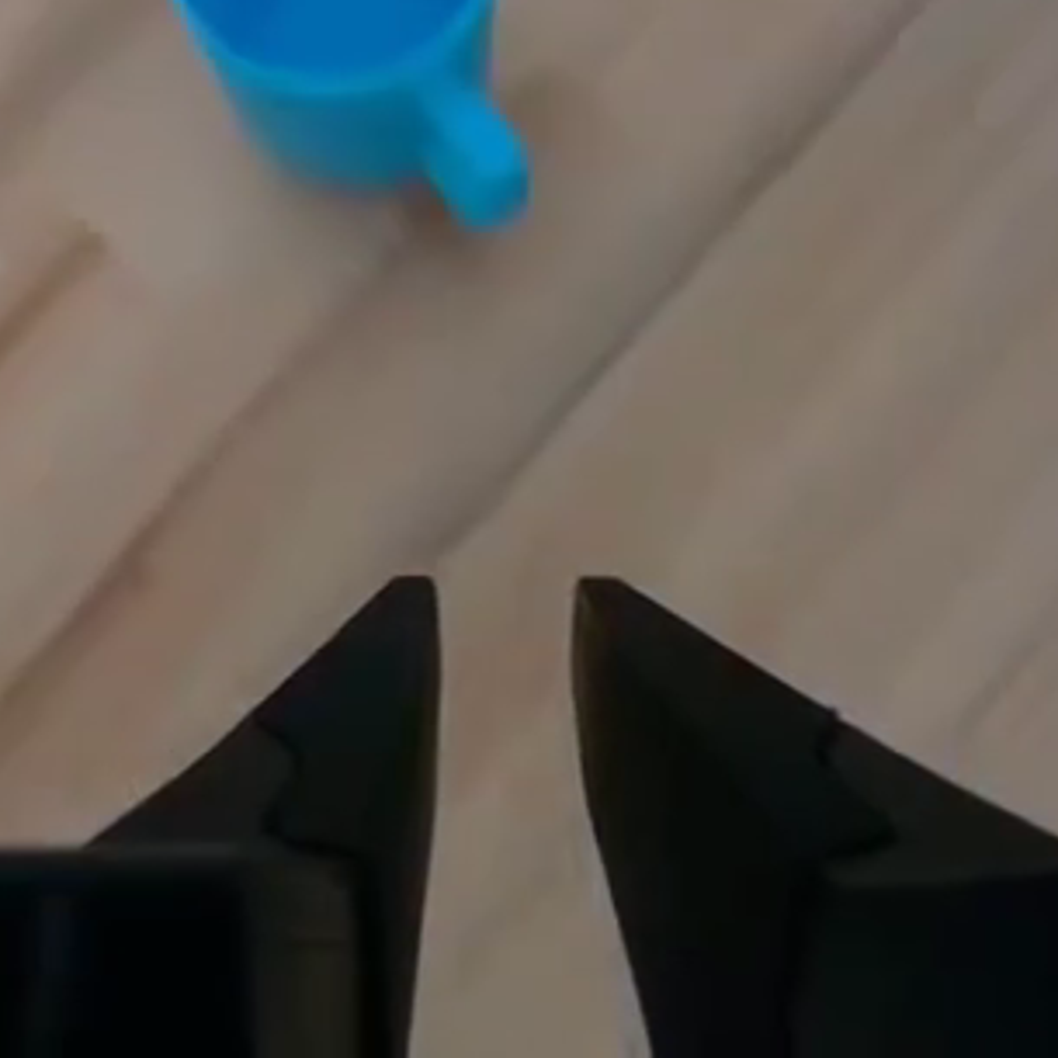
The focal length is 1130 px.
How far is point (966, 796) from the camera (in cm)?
6.4
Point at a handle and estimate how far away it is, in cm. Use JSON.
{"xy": [476, 154], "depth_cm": 28.5}
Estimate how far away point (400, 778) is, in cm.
7.4
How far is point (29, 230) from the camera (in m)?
0.373
